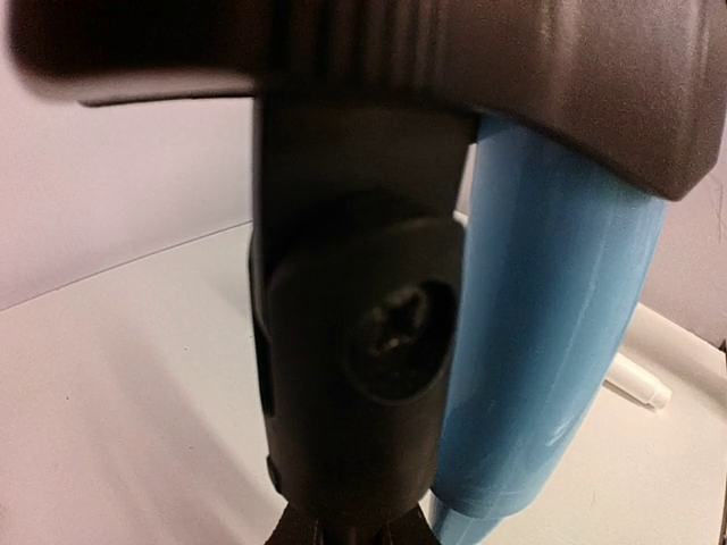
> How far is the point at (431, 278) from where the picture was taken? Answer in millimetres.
About 43 millimetres
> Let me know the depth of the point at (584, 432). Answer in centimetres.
About 29.1 centimetres
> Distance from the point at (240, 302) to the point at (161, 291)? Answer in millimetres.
About 99 millimetres
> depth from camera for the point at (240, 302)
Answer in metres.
About 0.413 metres
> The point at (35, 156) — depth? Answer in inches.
About 13.1 inches
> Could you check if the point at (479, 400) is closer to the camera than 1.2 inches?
Nope
